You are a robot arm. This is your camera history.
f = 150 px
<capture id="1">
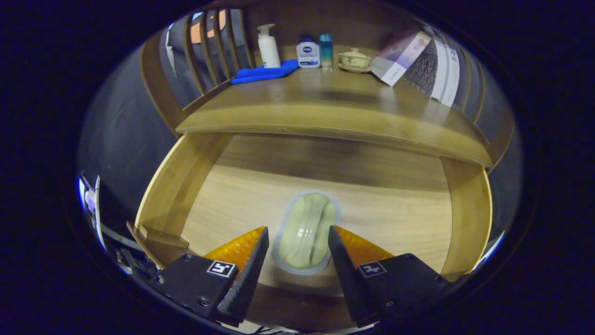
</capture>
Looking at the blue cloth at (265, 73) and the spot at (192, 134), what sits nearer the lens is the spot at (192, 134).
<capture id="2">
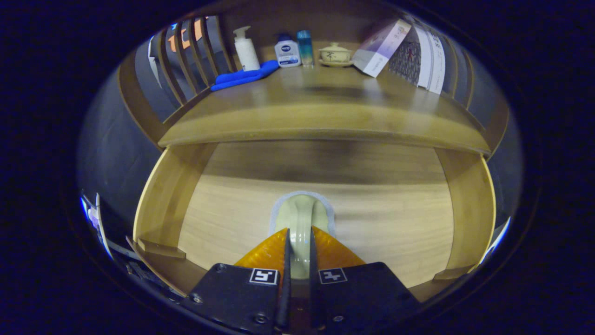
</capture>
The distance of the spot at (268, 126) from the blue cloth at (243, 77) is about 245 mm.
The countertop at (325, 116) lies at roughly 127 mm from the camera.
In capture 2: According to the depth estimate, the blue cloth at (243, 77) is 248 mm from the camera.
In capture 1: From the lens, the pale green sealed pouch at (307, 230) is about 162 mm away.
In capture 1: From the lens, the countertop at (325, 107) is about 159 mm away.
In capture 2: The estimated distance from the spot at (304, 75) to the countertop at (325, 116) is 183 mm.
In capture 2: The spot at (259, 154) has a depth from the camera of 271 mm.
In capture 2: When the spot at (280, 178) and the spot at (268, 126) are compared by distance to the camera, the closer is the spot at (268, 126).
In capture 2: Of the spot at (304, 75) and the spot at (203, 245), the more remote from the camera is the spot at (304, 75).
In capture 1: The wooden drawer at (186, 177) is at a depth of 208 mm.
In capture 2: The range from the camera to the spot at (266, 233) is 186 mm.
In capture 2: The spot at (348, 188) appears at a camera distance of 210 mm.
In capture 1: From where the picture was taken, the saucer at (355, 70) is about 263 mm away.
